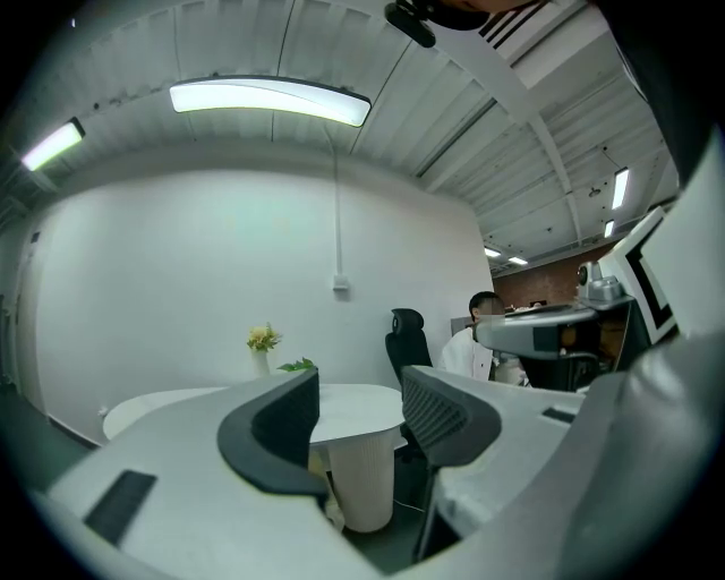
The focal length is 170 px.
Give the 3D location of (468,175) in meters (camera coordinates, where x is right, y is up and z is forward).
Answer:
(1.264, 1.333, 1.600)

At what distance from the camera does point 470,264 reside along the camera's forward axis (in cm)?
168.3

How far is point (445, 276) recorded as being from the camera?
1.461 meters

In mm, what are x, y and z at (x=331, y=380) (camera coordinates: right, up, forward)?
(-174, -541, 919)

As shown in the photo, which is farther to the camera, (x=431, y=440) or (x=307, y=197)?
(x=307, y=197)

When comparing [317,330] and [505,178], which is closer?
[317,330]

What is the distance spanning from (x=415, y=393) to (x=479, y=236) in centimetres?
249.9

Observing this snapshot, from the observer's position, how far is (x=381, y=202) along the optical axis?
1.326 meters

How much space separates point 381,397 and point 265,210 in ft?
3.982

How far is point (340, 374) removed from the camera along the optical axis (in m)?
0.946

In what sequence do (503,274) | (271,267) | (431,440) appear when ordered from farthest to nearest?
1. (503,274)
2. (271,267)
3. (431,440)

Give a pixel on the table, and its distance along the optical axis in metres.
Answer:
(351, 406), 0.578 metres

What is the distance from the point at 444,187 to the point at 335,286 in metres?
1.892

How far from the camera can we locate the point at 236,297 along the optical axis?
801 millimetres

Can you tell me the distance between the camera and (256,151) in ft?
3.186

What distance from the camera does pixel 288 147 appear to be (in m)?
1.083

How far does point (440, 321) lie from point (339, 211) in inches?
46.19

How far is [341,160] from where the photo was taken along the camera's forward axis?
1261mm
